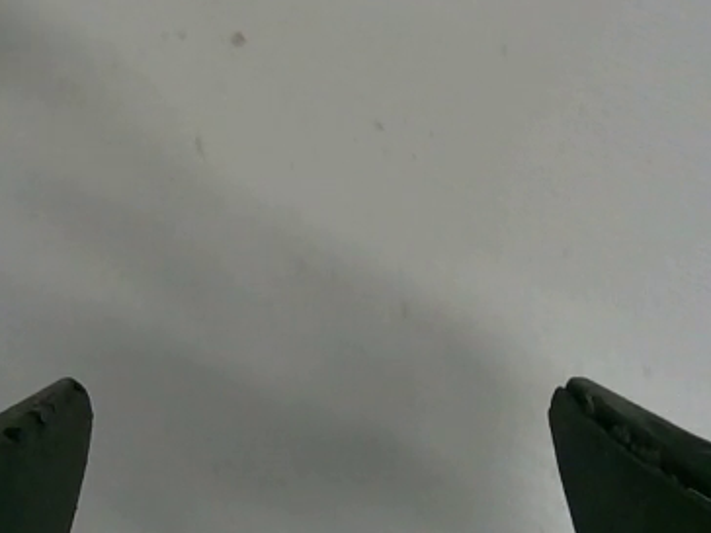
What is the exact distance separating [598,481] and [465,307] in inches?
6.41

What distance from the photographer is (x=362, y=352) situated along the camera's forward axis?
0.949ft

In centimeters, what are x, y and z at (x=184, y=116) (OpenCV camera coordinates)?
(-7.0, -6.1, 31.2)

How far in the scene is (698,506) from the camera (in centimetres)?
9.2

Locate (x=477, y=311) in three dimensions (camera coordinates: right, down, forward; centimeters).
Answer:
(4.5, 1.7, 28.7)

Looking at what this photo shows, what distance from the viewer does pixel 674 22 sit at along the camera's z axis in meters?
0.30

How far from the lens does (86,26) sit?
1.062ft

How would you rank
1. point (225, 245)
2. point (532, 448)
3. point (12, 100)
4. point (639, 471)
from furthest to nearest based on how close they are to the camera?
1. point (12, 100)
2. point (225, 245)
3. point (532, 448)
4. point (639, 471)

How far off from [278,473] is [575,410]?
0.559 feet

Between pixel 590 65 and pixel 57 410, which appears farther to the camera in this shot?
pixel 590 65

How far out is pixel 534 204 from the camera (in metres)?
0.29

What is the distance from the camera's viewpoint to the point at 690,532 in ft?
0.31

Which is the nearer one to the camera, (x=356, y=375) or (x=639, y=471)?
(x=639, y=471)

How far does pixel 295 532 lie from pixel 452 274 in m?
0.11

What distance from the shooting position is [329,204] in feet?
0.98

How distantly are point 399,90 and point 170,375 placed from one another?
143mm

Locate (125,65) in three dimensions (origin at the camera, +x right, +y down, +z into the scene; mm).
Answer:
(-96, -84, 319)

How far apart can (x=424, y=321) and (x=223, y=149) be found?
10.6cm

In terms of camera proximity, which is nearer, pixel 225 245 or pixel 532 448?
pixel 532 448

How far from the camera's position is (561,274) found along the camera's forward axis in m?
0.29

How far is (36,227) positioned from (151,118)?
6.5cm

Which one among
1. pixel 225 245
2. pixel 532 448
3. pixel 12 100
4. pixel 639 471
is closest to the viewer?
pixel 639 471

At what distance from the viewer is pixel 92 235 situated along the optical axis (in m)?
0.31
